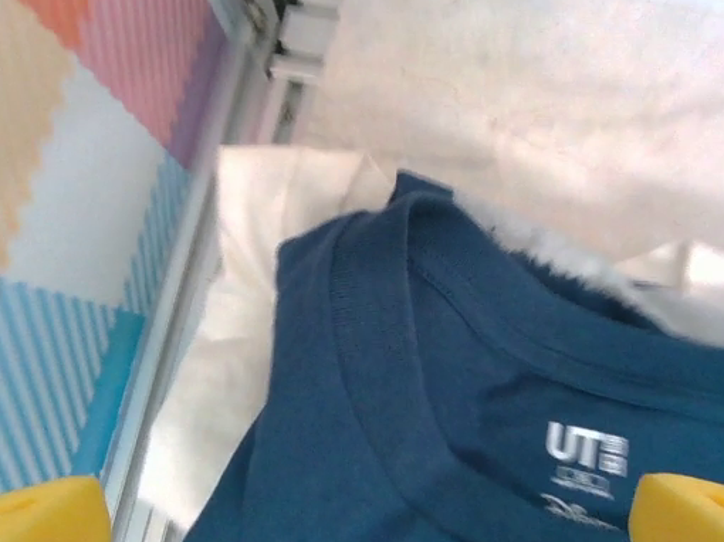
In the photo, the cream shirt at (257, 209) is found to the left of the gripper.
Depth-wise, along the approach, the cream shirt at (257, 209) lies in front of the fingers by 13.8 centimetres.
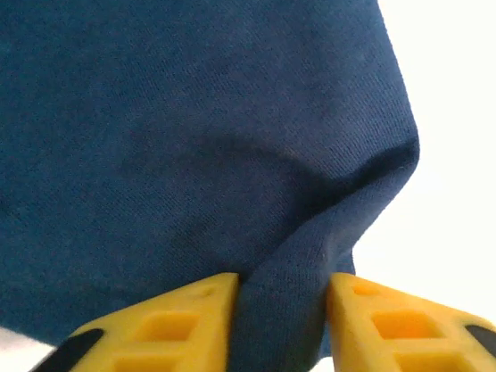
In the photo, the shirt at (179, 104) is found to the left of the gripper.
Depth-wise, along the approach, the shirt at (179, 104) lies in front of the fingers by 1.3 centimetres.
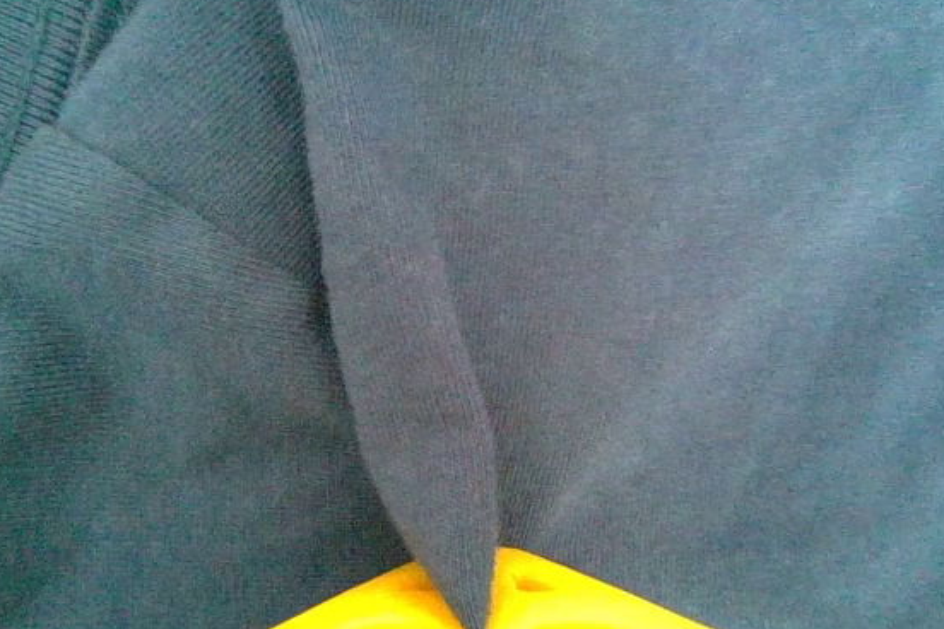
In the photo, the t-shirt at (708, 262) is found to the right of the gripper.
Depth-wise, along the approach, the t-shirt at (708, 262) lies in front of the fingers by 2.2 centimetres.
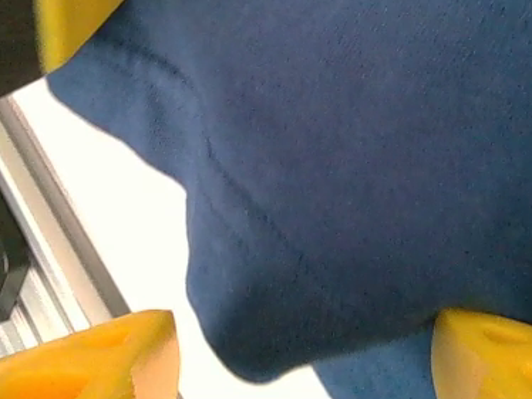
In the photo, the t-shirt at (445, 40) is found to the right of the gripper.
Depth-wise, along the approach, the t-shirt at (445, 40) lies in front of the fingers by 2.4 centimetres.
